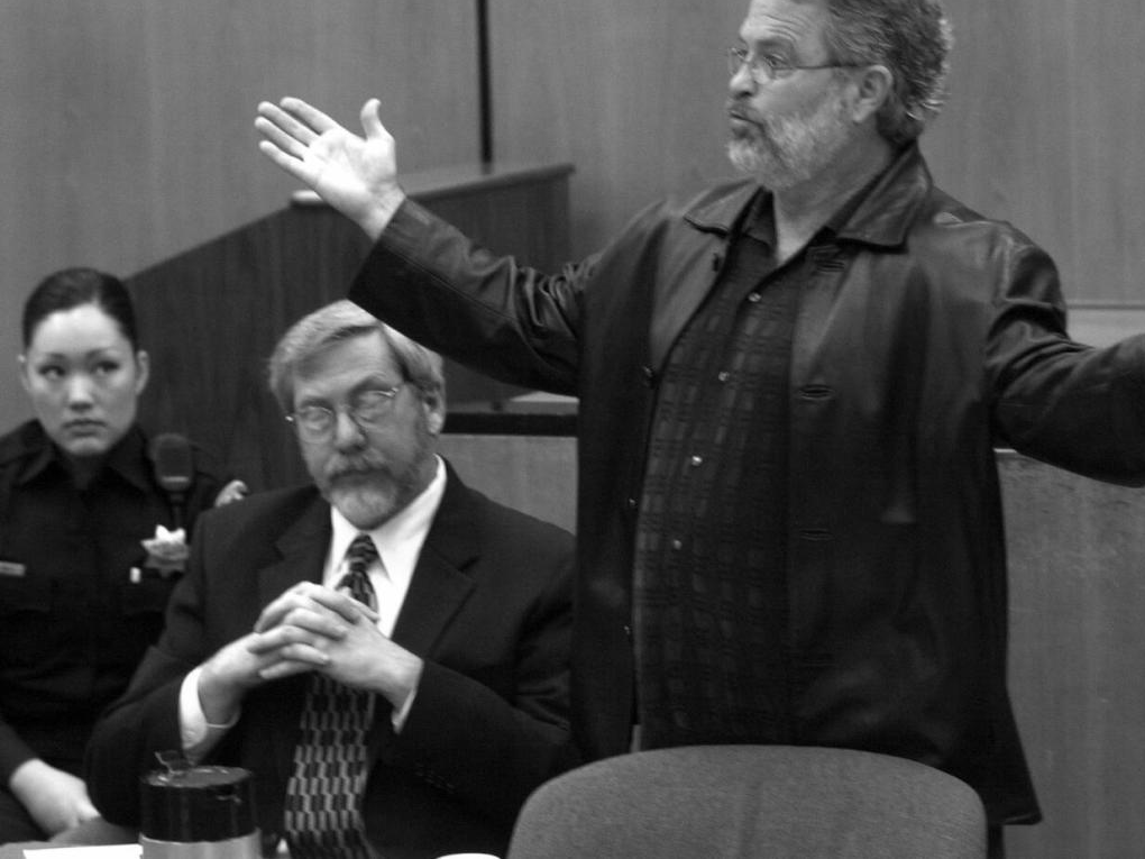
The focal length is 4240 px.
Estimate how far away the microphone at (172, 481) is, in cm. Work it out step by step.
Edges: (172, 433), (172, 528)
Real size across the view ~ 15.7 cm
Apparent size = 528 - 433 = 95 px
Distance from the camera = focal length * real size / apparent size = 4240 * 15.7 / 95 = 700.7 cm
